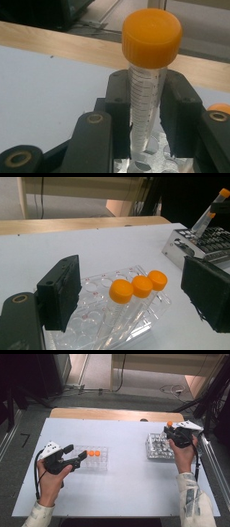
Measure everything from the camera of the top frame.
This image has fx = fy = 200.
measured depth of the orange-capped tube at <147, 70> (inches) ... 2.7
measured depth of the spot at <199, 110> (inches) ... 2.7
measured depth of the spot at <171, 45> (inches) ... 2.4
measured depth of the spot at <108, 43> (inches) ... 16.8
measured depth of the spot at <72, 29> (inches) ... 67.1
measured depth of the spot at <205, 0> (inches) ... 48.7
